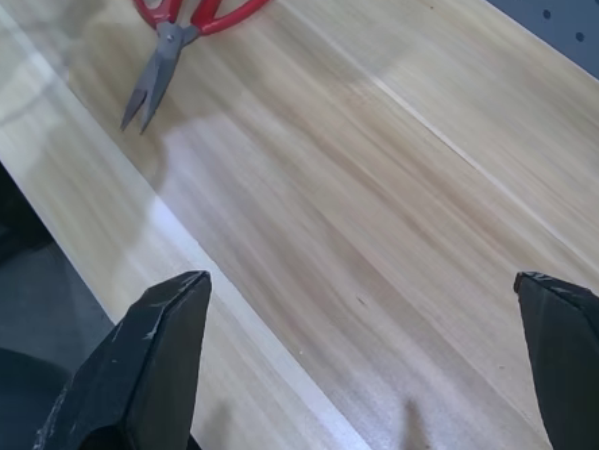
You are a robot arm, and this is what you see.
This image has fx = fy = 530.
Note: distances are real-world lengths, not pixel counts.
**Question:** How distant is the point at 402,293 from the point at 358,411?
**Answer:** Close to 5.8 cm.

**Question:** How distant is the point at 172,47 from the point at 26,300?
**Answer:** Close to 71.5 cm.

**Question:** How distant is the point at 119,449 from the point at 251,25?
**Answer:** Close to 30.8 cm.

**Question:** i need the depth for the point at 26,300
**Answer:** About 88.8 cm.

